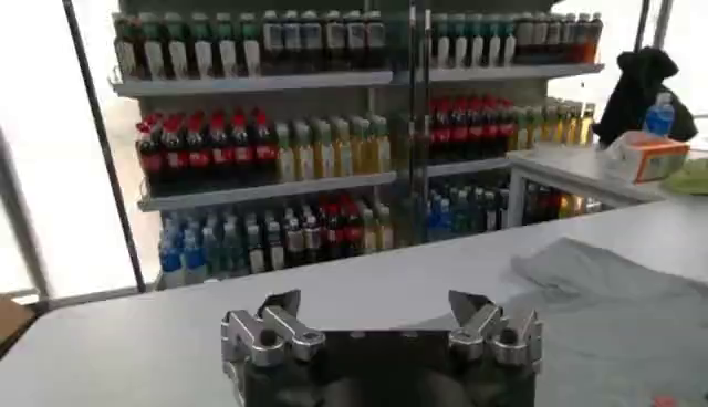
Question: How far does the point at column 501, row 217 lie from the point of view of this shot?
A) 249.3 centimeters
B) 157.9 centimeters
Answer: B) 157.9 centimeters

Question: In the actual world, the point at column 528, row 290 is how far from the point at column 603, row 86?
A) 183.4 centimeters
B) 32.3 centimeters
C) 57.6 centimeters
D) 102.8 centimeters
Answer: A) 183.4 centimeters

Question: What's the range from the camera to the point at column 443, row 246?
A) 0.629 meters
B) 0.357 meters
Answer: A) 0.629 meters

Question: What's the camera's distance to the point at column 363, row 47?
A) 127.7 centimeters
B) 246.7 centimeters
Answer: A) 127.7 centimeters

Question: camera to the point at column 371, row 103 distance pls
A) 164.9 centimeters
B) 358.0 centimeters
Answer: A) 164.9 centimeters

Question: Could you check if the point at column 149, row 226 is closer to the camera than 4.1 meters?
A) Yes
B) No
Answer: A) Yes

